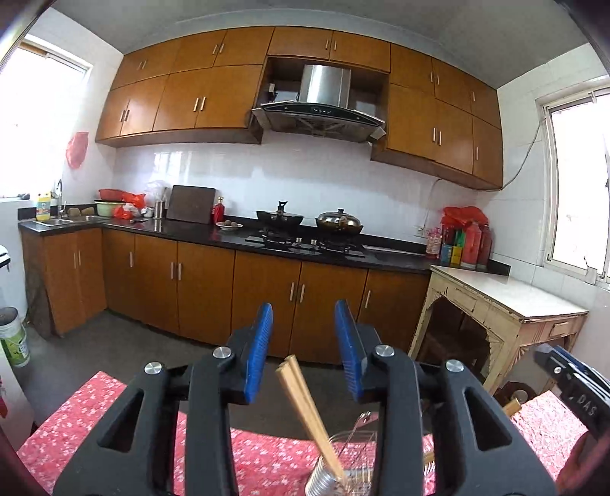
* **closest to lens, the surface at <210, 322> or the surface at <204, 150>:** The surface at <210, 322>
* **the surface at <230, 326> depth (from camera):** 1.29 meters
* **camera-to-surface at <167, 317> distance:** 1.29 meters
* **depth reading for the surface at <313, 324>:** 1.27 meters
